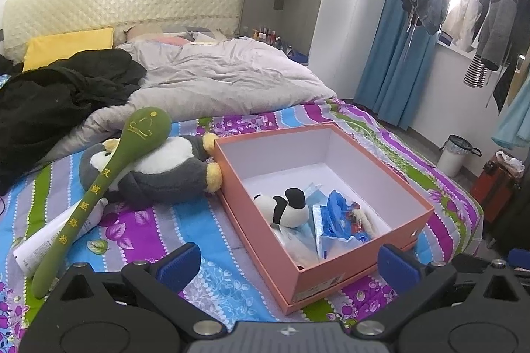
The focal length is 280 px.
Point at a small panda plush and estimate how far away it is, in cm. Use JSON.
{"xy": [289, 212], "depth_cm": 48.4}
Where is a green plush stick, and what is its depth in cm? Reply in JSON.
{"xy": [147, 127], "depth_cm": 48.3}
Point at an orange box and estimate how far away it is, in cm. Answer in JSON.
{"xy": [272, 162], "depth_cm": 65.8}
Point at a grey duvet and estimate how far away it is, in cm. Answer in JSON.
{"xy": [238, 75], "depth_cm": 100.5}
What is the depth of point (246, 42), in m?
1.34
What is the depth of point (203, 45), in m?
1.19
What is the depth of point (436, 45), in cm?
194.6
